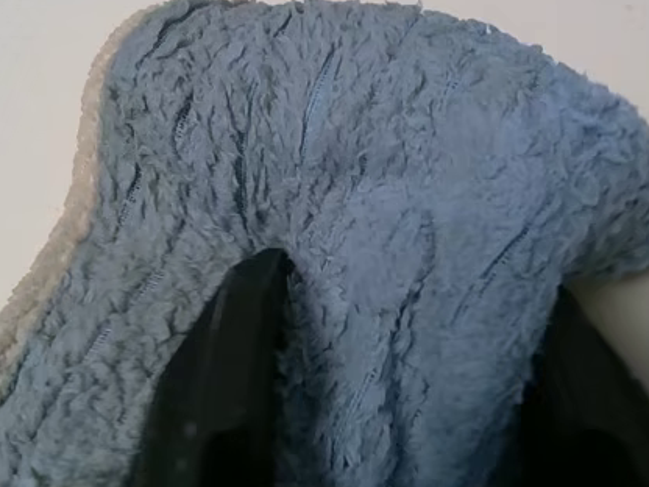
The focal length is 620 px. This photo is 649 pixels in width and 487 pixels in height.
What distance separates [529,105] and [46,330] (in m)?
0.083

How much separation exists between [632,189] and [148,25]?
0.287ft

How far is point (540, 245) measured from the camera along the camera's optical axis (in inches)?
3.42

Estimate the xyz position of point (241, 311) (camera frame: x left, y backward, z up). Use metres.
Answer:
(0.011, -0.084, -0.009)

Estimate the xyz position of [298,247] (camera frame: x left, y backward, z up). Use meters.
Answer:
(0.004, -0.097, -0.001)

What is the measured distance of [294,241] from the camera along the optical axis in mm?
98

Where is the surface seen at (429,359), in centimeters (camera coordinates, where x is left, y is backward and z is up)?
(-1.4, -8.3, -1.6)

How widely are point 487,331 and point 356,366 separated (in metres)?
0.018

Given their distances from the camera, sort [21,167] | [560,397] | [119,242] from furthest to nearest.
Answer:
1. [21,167]
2. [119,242]
3. [560,397]

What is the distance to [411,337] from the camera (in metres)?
0.084

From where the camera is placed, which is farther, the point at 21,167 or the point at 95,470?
the point at 21,167

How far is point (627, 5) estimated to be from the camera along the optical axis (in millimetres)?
123

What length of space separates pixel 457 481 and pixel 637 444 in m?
0.023

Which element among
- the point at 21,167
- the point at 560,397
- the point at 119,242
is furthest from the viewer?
the point at 21,167

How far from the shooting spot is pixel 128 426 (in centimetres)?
9.2

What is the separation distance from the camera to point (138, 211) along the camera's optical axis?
10.5 centimetres

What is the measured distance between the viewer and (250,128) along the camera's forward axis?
10.3 cm

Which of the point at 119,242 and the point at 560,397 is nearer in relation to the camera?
the point at 560,397

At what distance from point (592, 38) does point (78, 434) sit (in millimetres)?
120

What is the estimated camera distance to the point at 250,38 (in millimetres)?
108

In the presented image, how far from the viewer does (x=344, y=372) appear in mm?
85

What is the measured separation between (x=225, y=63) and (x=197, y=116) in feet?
0.035

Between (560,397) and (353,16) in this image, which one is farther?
(353,16)
